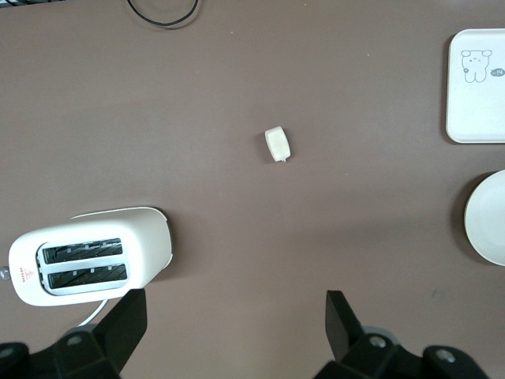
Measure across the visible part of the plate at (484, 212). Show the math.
Real size ~ 15.8 cm
Opposite edges: (484, 179), (484, 257)
Size in the image = 257 - 179 = 78 px
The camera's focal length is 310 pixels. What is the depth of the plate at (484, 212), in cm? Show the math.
Depth = focal length * real size / size in the image = 310 * 15.8 / 78 = 62.8 cm
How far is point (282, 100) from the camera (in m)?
0.62
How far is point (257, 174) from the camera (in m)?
0.63
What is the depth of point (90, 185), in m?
0.63
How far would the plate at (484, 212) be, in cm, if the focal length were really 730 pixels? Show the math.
Depth = focal length * real size / size in the image = 730 * 15.8 / 78 = 147.9 cm
